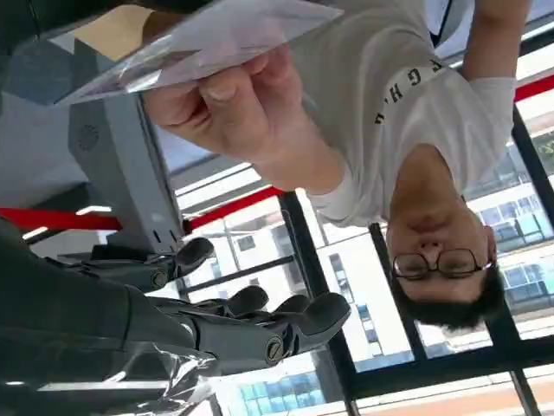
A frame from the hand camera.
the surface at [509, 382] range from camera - 3.087 m.
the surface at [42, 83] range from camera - 1.666 m.
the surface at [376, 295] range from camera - 3.398 m.
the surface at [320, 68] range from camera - 0.840 m.
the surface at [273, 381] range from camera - 3.678 m.
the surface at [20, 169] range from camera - 2.446 m.
